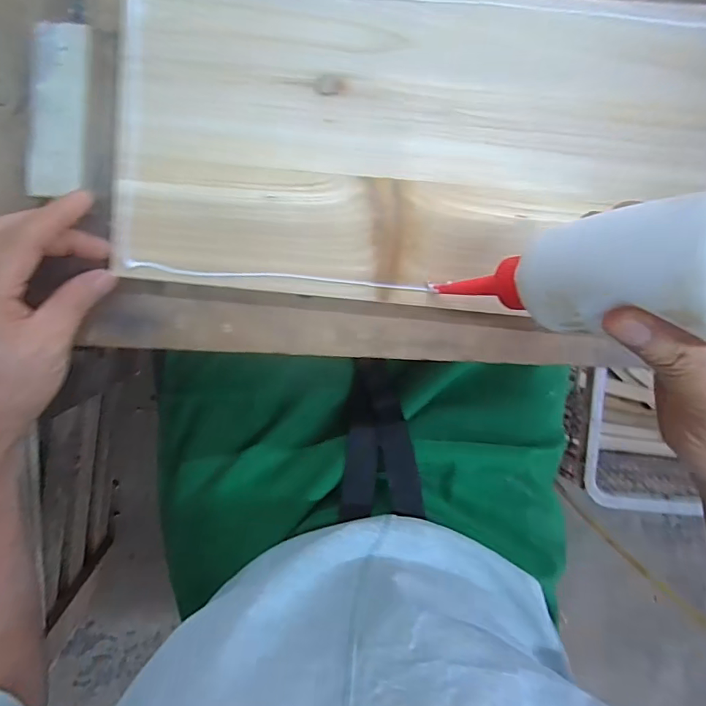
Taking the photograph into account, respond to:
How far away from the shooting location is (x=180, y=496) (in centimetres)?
40.6

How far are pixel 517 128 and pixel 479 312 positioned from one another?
129 mm

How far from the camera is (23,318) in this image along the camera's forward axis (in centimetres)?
25.1

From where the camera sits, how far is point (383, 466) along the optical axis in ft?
1.233

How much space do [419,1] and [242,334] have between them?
0.251m

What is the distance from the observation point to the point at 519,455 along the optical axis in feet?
1.377

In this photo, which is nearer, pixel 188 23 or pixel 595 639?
pixel 188 23

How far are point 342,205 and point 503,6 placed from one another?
175mm

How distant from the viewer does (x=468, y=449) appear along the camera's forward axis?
1.346 ft

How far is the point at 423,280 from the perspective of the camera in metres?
0.318

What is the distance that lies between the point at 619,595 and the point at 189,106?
4.333 feet

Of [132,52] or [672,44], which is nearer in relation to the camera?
[132,52]

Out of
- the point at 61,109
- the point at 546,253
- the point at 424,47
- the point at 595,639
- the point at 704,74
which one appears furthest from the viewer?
the point at 595,639

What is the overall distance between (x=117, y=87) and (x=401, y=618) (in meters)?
0.347

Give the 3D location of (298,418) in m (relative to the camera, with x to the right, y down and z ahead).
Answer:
(-0.047, 0.053, 0.412)

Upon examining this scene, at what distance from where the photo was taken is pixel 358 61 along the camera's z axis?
29.7 cm

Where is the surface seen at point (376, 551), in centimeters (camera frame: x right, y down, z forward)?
(1.5, 12.6, 32.3)

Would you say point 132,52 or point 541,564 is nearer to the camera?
point 132,52

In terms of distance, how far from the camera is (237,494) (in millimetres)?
394

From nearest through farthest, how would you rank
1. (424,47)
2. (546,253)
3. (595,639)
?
(546,253), (424,47), (595,639)

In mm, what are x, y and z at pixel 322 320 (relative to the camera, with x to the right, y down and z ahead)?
(-21, -24, 322)

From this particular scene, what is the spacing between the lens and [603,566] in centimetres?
118.9

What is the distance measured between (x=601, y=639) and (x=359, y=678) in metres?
1.224
